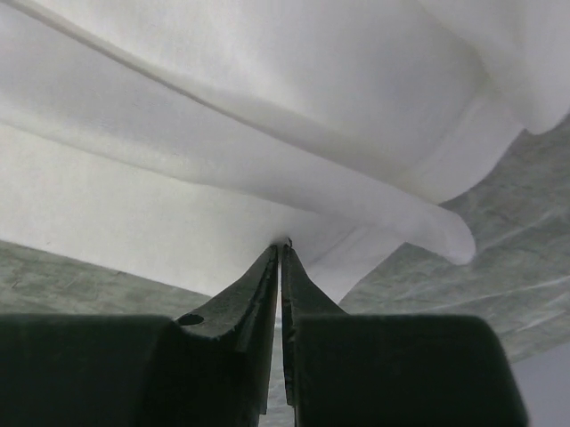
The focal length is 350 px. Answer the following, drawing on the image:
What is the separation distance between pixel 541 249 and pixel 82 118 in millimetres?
200

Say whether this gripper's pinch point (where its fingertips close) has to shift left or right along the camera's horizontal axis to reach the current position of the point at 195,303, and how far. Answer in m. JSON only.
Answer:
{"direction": "left", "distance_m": 0.044}

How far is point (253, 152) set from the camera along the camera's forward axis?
0.113m

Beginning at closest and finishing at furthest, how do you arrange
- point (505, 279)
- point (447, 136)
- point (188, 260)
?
1. point (447, 136)
2. point (188, 260)
3. point (505, 279)

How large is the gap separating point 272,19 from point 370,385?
0.087 m

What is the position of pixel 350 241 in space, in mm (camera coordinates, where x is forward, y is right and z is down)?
(152, 25, 13)

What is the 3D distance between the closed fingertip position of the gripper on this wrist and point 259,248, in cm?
0.9

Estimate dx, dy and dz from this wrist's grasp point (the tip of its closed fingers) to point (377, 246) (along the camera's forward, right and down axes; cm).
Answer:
(0.6, 4.3, -0.3)

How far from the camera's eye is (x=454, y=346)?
0.032 meters

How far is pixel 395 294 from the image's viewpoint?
0.618 feet

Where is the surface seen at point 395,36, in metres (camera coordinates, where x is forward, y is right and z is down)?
(0.092, 0.028, -0.047)

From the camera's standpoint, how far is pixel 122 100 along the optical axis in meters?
0.098

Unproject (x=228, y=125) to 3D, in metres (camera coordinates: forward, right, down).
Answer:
(0.107, -0.019, -0.026)

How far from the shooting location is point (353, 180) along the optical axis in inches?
4.97

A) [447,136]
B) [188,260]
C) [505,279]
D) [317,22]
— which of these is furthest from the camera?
[505,279]

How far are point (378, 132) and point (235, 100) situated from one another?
4.7cm

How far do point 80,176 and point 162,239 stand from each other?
3.9 centimetres

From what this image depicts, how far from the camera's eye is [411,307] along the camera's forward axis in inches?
7.86

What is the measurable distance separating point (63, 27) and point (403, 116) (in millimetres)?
96

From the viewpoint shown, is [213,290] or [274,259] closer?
[274,259]

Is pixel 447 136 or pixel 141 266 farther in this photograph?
pixel 141 266

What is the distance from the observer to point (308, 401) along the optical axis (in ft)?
0.097

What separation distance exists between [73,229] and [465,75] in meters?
0.147

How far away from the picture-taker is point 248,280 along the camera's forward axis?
10.5cm

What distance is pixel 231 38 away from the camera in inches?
3.56

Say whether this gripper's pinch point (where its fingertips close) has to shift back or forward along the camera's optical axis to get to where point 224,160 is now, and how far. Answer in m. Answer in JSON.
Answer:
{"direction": "back", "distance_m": 0.036}

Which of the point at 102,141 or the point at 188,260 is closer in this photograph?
the point at 102,141
